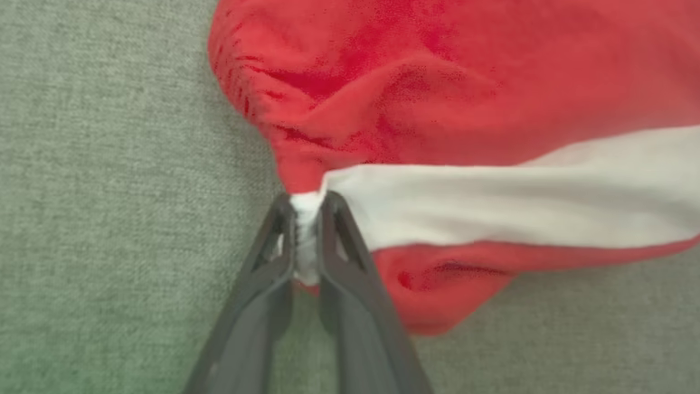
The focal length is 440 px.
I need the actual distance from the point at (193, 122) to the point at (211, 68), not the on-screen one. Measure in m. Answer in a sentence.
A straight line from the point at (193, 122) to the point at (211, 68) would be 0.019 metres long.

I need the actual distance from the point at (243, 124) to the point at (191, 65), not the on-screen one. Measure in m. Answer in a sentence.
A straight line from the point at (243, 124) to the point at (191, 65) would be 0.024 metres long.

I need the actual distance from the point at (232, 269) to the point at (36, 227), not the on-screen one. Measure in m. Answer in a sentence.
A straight line from the point at (232, 269) to the point at (36, 227) would be 0.046 metres long.

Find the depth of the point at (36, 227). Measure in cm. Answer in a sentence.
The point at (36, 227) has a depth from the camera of 9.3 centimetres.

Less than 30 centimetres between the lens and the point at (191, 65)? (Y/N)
Y

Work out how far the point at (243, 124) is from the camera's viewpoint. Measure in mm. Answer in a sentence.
The estimated depth of the point at (243, 124) from the camera is 122 millimetres.

